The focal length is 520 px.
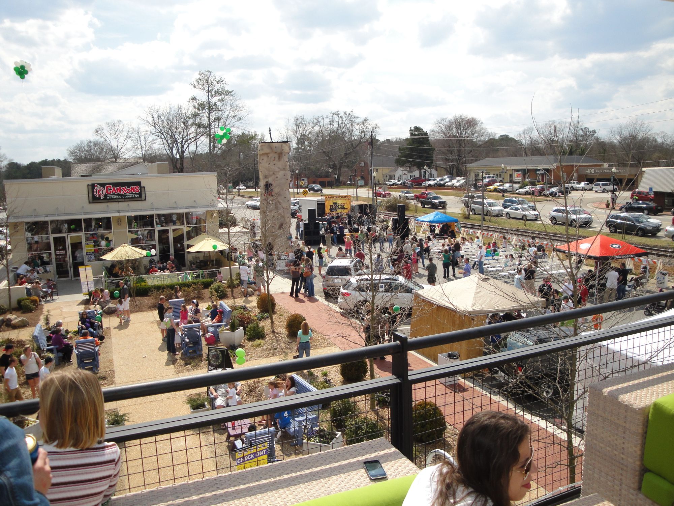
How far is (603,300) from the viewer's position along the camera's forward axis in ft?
49.5

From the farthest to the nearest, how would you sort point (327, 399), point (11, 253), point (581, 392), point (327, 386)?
point (11, 253) → point (327, 386) → point (581, 392) → point (327, 399)

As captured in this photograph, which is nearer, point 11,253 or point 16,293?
point 16,293

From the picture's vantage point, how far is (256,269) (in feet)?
72.6

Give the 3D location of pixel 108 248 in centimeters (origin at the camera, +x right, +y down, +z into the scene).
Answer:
(-1238, -26, 2798)

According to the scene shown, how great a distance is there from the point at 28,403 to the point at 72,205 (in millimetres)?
28573

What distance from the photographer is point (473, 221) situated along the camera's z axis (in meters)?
45.3

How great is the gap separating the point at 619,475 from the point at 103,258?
22979 millimetres

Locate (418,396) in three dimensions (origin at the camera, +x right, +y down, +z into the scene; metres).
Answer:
(1.57, 2.77, 9.99)

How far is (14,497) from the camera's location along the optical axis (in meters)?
1.31

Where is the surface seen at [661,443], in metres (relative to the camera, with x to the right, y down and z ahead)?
(1.51, 0.89, 2.40)

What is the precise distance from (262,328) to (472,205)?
119ft

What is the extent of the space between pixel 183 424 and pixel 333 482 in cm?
73

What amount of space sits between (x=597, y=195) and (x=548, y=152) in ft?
182

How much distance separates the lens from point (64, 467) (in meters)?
1.98

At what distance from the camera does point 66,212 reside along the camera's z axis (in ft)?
89.5

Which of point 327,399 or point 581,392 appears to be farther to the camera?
point 581,392

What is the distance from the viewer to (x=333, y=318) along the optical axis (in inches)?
715

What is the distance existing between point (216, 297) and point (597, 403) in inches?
797

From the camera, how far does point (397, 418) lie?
2.79m

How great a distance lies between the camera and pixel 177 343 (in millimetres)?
15703

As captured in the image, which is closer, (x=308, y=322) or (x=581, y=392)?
(x=581, y=392)

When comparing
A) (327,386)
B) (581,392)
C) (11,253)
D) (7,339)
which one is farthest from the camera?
(11,253)
